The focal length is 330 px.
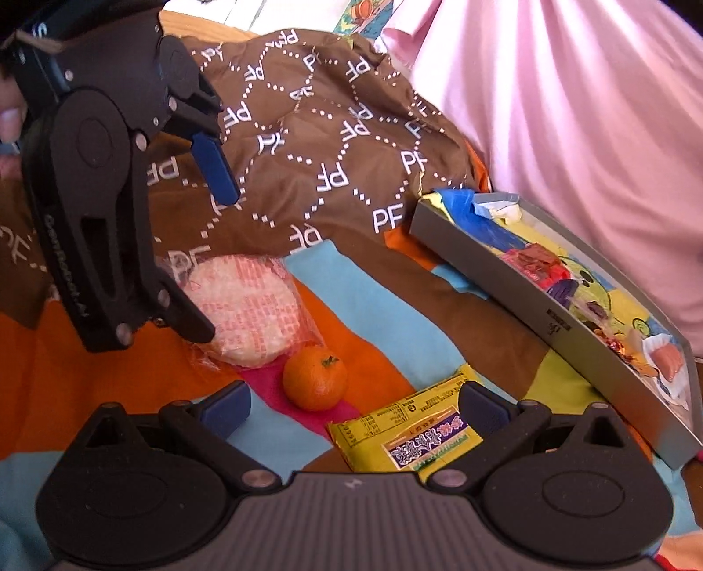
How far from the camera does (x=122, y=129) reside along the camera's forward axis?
0.083 m

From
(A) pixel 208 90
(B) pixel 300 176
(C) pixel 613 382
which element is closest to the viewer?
(A) pixel 208 90

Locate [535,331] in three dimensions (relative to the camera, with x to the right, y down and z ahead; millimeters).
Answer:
(145, 21, 233)

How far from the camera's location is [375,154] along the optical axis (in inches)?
11.66

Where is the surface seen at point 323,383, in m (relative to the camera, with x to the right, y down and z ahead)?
(-0.016, 0.039, 0.161)

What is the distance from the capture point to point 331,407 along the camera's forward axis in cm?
16.5

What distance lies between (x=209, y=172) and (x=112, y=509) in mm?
196

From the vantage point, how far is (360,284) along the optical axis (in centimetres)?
24.1

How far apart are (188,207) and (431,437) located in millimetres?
221

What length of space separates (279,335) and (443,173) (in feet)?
0.850

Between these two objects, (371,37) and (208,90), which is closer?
(208,90)

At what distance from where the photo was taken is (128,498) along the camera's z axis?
0.134ft

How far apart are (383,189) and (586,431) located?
11.10 inches

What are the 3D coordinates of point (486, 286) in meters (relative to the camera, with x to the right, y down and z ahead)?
(0.111, -0.016, 0.260)

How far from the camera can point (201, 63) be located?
0.827ft

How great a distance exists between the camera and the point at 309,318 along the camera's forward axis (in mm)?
207

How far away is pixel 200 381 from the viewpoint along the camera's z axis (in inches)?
5.78

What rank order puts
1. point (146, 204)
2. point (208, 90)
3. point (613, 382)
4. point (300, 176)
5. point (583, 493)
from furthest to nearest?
point (300, 176) > point (613, 382) > point (208, 90) > point (146, 204) > point (583, 493)

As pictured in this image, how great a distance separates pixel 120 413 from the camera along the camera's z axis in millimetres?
69

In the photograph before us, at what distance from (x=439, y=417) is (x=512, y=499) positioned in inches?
5.16

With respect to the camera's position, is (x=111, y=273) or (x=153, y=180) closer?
(x=111, y=273)

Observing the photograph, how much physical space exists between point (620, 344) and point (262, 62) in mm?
479
